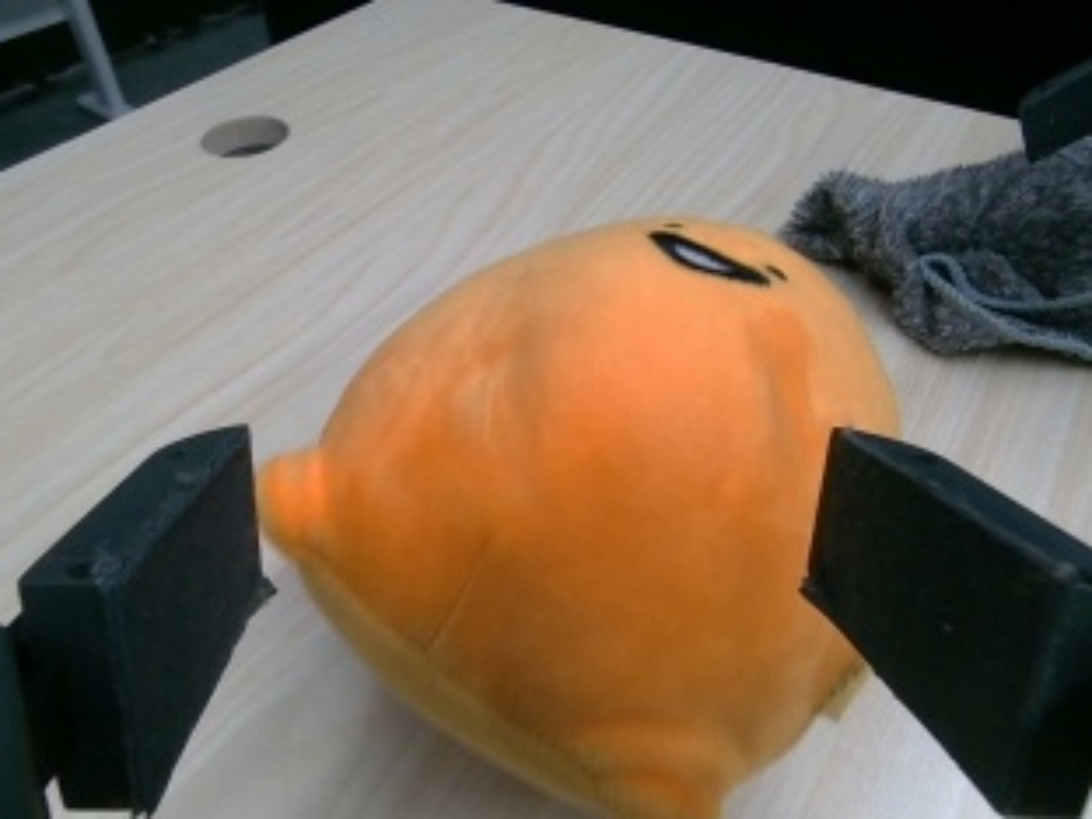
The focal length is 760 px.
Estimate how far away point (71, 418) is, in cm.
28.4
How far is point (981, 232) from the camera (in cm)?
29.4
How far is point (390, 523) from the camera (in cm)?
14.0
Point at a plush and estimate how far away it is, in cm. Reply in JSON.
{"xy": [603, 526], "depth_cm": 11.9}
